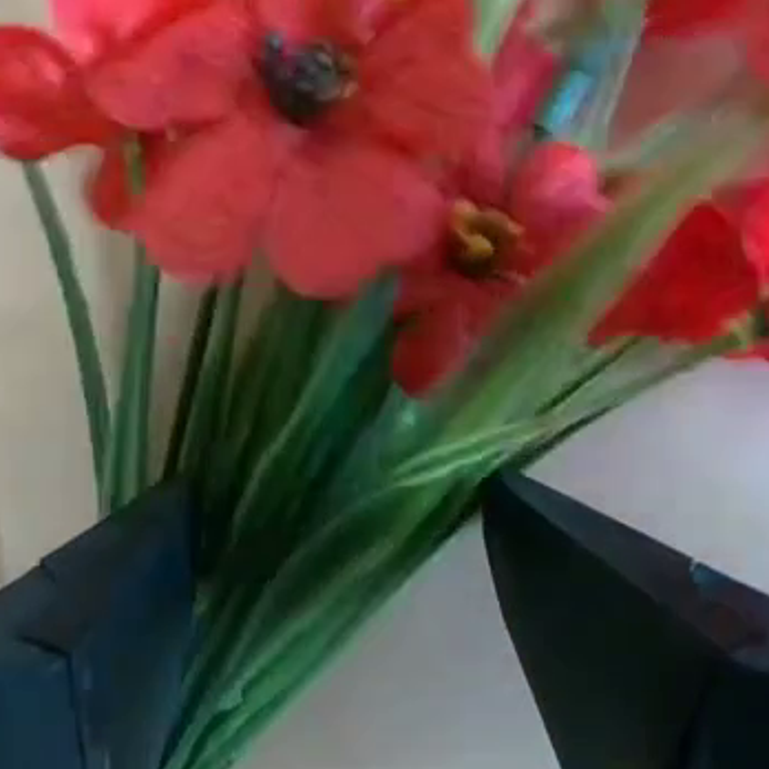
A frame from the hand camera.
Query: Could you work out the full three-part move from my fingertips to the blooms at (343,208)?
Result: I'd say 0.3cm left, 4.4cm up and 0.6cm back.
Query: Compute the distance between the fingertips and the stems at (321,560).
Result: I estimate 1.2cm.
